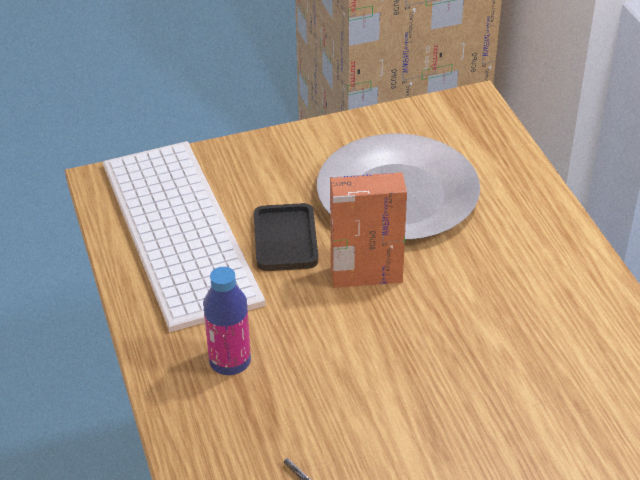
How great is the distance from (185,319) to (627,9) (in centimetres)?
131.3

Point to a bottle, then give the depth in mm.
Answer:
[226,323], 1514 mm

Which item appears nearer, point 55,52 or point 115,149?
point 115,149

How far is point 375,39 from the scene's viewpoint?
9.139 feet

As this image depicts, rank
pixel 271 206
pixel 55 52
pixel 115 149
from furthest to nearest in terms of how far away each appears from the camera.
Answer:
pixel 55 52 > pixel 115 149 > pixel 271 206

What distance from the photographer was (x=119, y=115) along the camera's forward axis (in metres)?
3.470

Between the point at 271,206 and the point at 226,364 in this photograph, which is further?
the point at 271,206

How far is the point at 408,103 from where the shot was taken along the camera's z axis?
1985mm

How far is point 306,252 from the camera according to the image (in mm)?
1734

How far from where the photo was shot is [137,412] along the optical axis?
1.535 meters

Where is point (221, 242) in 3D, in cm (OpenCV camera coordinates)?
(-13.5, 0.3, 173.3)

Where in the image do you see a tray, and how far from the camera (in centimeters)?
[285,237], 175.7 centimeters

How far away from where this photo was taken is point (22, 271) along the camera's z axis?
302.4cm

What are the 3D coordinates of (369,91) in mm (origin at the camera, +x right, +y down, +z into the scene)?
(112, -337, 2877)

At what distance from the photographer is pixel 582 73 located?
8.640ft

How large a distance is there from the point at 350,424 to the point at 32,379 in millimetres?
1424

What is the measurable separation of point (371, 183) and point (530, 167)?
0.367 metres

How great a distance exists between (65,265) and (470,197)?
1498mm

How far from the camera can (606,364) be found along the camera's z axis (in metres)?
1.584
